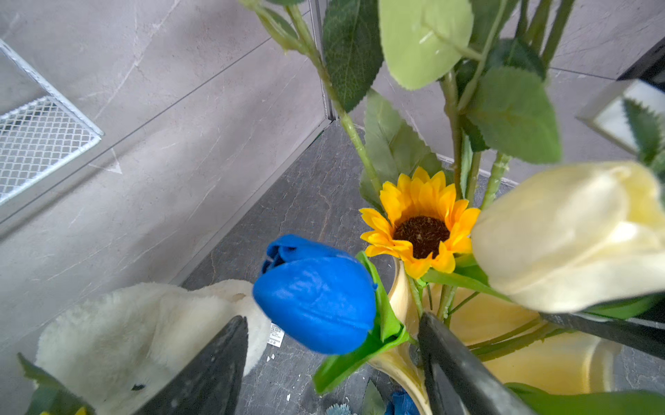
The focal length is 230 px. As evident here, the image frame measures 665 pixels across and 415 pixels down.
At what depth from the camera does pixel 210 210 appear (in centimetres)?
45.2

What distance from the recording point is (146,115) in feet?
1.045

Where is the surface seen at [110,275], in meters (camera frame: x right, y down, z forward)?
(-0.340, 0.110, 0.355)

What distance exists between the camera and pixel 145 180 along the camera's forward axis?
346mm

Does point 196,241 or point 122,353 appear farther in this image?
point 196,241

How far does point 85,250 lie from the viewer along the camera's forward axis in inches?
12.51

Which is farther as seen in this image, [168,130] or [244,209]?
[244,209]

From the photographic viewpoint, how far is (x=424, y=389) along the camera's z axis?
133mm

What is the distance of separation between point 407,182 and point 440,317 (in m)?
0.110

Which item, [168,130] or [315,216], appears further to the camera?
[315,216]

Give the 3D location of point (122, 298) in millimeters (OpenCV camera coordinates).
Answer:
(-179, 80, 198)

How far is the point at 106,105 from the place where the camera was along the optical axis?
28.3 cm

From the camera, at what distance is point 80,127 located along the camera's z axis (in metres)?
0.198

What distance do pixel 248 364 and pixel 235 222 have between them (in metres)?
0.250

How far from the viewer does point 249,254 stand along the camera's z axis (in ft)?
1.442

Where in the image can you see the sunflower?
(421, 229)

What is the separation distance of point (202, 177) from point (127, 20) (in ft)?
0.711

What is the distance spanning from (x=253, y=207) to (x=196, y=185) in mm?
117
